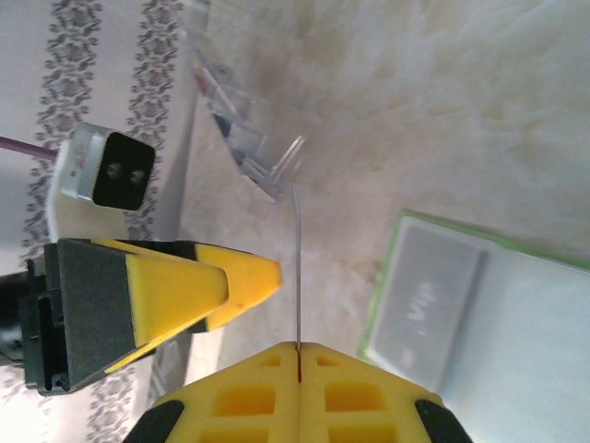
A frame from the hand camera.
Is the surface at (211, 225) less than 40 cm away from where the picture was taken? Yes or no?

No

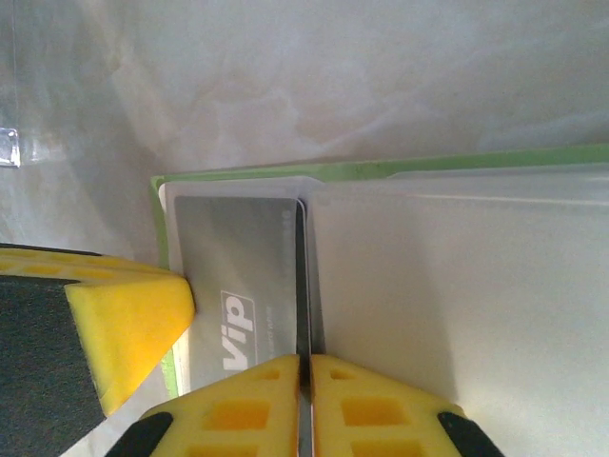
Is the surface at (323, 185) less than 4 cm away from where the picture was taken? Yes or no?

No

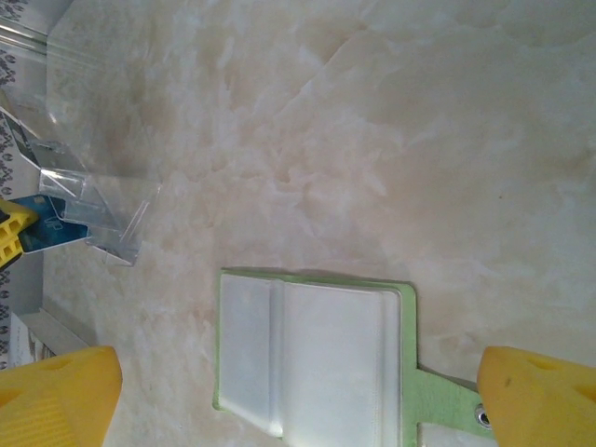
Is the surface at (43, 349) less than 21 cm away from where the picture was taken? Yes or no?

No

